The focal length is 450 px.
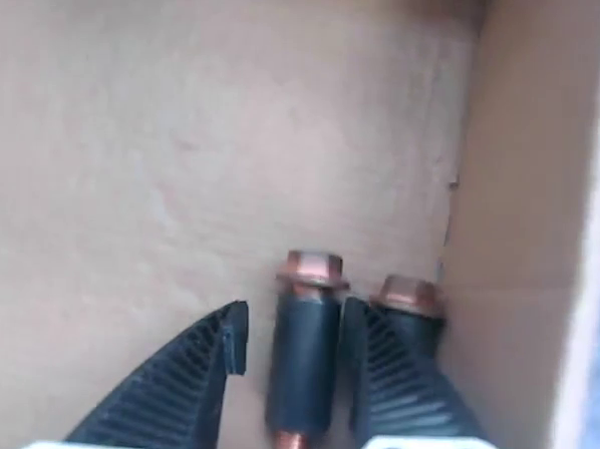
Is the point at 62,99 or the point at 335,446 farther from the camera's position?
the point at 62,99

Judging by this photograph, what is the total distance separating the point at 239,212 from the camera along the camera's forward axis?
0.482ft

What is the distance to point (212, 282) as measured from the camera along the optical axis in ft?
0.47

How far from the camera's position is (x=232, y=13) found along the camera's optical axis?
0.15 metres

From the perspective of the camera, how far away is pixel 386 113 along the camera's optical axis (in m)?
0.15

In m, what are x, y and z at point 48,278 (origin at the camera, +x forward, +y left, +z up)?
(0.147, 0.080, -0.017)

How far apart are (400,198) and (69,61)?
12.2 centimetres

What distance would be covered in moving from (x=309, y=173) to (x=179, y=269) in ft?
0.17

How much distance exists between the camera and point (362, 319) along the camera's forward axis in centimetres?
11.5

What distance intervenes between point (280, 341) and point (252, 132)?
6.9cm

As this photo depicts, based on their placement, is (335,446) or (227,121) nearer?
(335,446)

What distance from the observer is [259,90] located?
15.2cm

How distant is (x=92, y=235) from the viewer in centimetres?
14.8

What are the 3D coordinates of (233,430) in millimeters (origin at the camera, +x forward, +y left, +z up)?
(139, 20, -63)

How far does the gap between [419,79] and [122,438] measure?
0.13 metres

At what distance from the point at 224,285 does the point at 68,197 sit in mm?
59

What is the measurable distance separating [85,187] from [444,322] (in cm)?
12.0

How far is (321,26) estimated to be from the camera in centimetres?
15.5

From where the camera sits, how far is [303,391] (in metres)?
0.12

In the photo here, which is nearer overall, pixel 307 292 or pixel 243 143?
pixel 307 292

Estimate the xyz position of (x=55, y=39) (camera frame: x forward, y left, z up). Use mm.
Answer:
(160, 84, 64)
